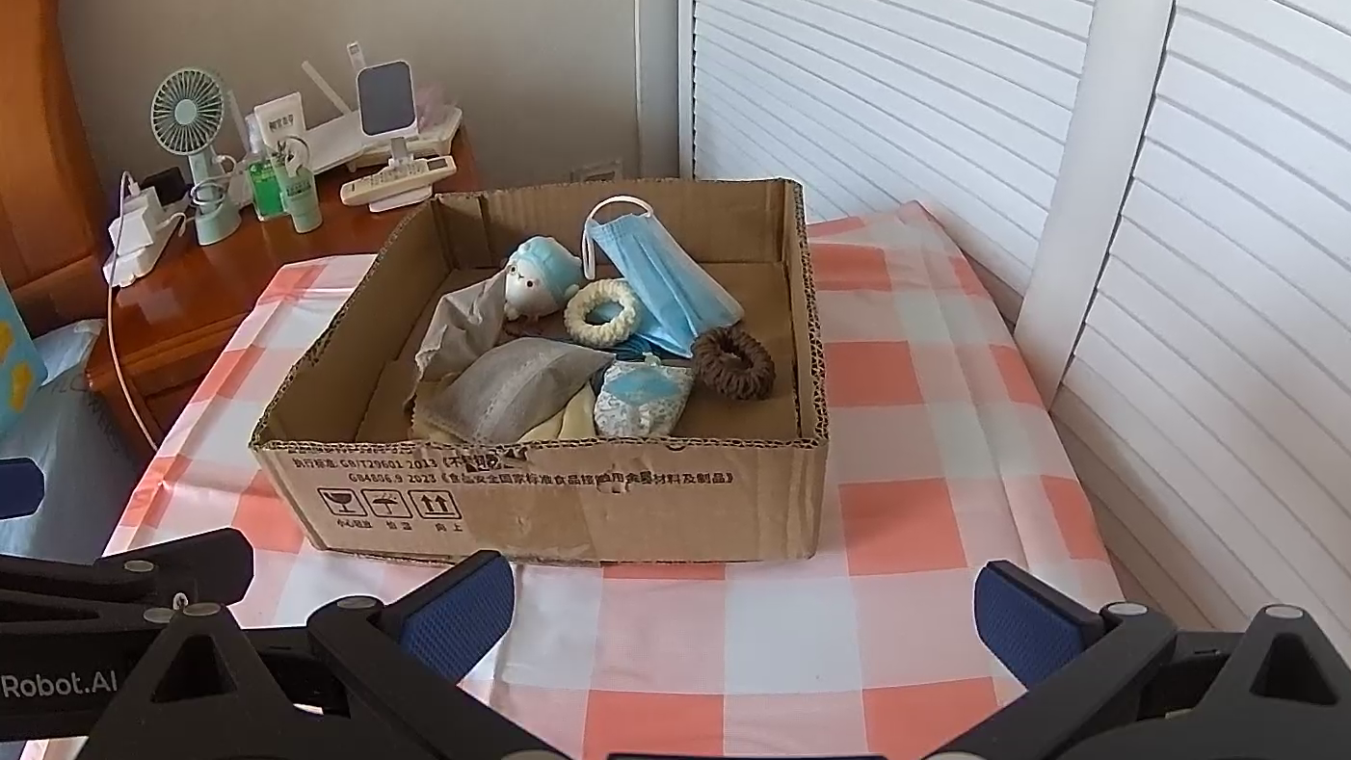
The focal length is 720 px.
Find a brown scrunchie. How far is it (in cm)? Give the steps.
Position in the image: (735, 363)
Endpoints: (695, 371), (770, 357)
Size in pixels = √((770 − 695)² + (371 − 357)²) = 76 px
Real size ≈ 4.0 cm
Distance from the camera = focal length × real size ÷ size in pixels = 720 × 4.0 ÷ 76 = 37.9 cm
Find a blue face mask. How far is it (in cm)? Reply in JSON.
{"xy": [682, 298], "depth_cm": 39.2}
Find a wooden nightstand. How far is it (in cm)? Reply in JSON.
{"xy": [184, 311], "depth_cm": 57.0}
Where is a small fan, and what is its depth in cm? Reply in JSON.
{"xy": [190, 102], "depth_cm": 58.3}
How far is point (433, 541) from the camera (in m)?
0.30
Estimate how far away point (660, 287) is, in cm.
38.6
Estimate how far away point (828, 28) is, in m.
0.64
